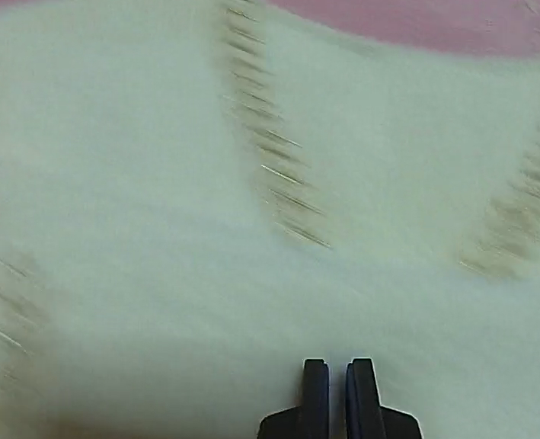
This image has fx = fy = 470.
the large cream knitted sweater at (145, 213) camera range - 5 inches
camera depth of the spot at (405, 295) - 5 inches
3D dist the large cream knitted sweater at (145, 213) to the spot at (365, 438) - 3 inches
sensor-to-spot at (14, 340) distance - 5 inches
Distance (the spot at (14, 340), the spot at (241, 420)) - 3 inches
